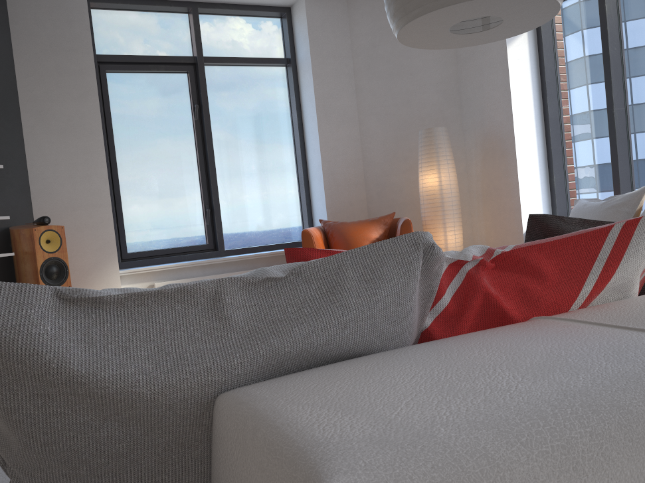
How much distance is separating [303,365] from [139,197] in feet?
16.7

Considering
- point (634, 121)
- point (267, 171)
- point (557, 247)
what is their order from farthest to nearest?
point (267, 171), point (634, 121), point (557, 247)

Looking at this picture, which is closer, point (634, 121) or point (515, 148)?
point (634, 121)

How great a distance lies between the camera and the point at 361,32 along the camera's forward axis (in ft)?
18.9

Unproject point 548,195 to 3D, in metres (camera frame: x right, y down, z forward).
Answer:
(1.93, -0.40, 5.07)

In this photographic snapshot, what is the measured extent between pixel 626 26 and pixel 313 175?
2.92 metres

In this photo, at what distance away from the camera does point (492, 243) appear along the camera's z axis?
209 inches

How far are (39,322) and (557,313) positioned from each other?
0.60 metres

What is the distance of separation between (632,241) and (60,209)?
4.65 meters

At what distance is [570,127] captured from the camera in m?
4.96

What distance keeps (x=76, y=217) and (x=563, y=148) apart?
13.5ft

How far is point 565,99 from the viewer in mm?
4981

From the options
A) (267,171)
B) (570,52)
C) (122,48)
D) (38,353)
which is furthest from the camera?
(267,171)

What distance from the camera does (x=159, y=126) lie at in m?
5.47

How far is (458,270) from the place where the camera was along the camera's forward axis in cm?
79

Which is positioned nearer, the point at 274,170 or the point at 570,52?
the point at 570,52

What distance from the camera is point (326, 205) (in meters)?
5.68

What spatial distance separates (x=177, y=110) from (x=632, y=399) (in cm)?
553

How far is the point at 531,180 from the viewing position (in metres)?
4.99

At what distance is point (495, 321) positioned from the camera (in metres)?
0.76

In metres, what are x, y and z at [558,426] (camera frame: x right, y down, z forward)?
(0.16, 0.12, 0.39)

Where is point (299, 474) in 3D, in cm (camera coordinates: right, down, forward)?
(-1, 14, 36)

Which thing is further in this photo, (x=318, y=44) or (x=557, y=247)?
(x=318, y=44)
